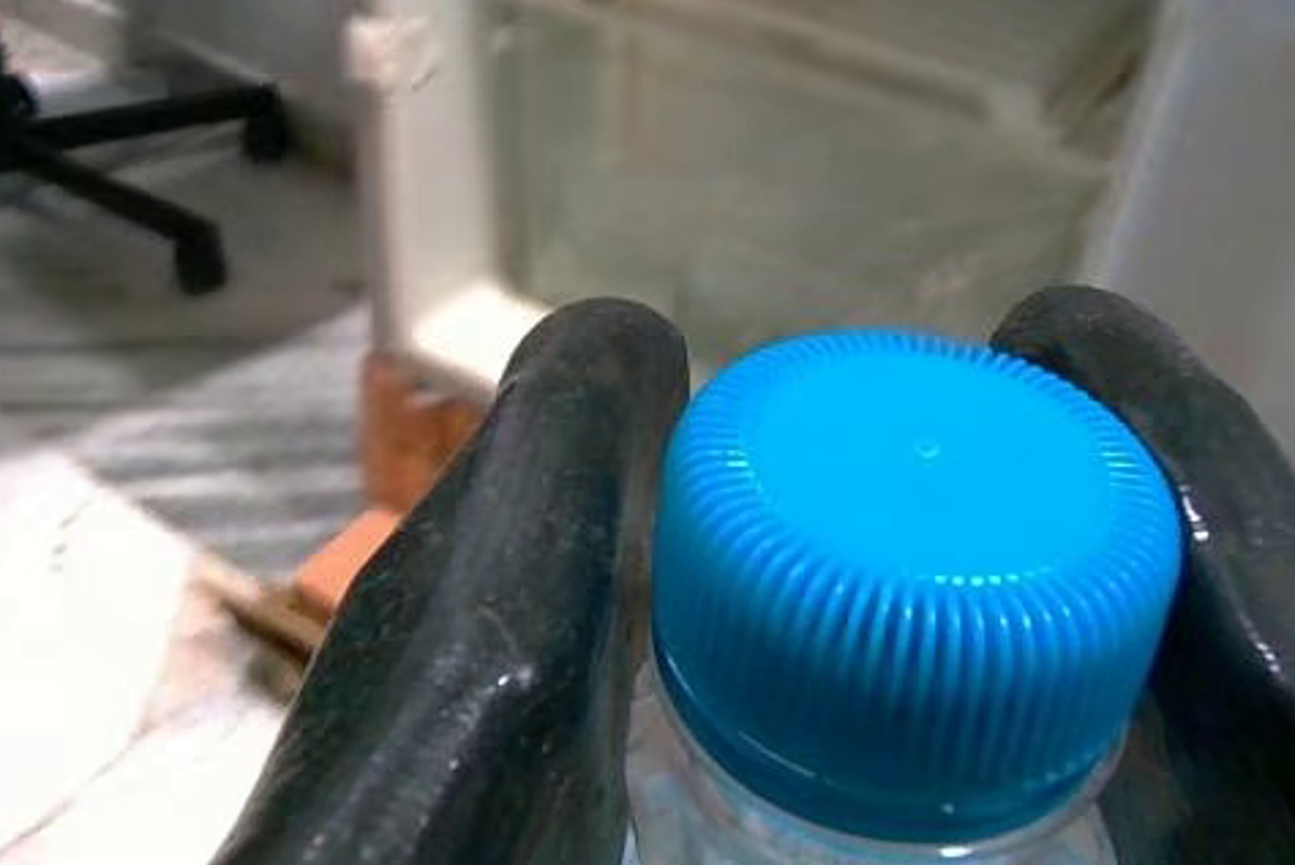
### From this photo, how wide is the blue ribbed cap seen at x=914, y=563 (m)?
0.030

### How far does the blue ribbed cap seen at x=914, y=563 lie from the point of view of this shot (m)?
0.059

